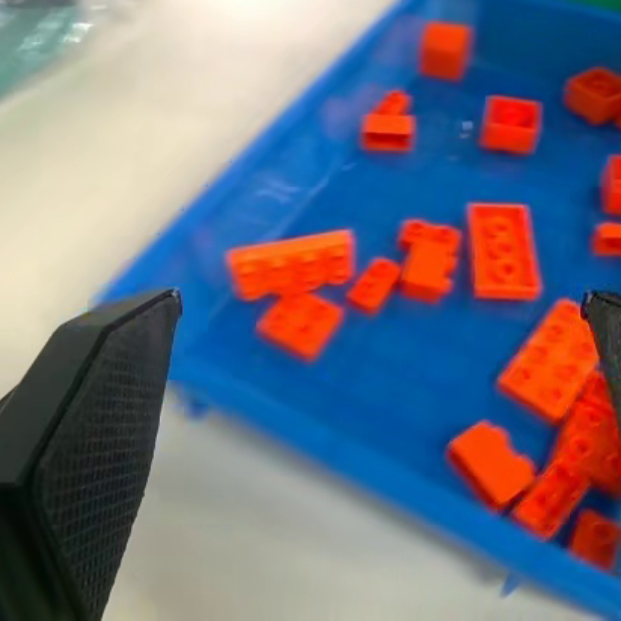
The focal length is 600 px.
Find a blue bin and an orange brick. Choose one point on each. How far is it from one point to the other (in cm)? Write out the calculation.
Blue bin: pixel (404, 379), depth: about 27.2 cm
Orange brick: pixel (296, 266), depth: about 29.0 cm
Gap in the image plane: about 7.2 cm
Depth gap = 29.0 - 27.2 = 1.8 cm
Distance = sqrt(gap in the image plane^2 + depth gap^2) = sqrt(7.2^2 + 1.8^2) = 7.4 cm
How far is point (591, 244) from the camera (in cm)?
32.4
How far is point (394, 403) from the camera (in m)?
0.264
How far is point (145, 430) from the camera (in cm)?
8.3
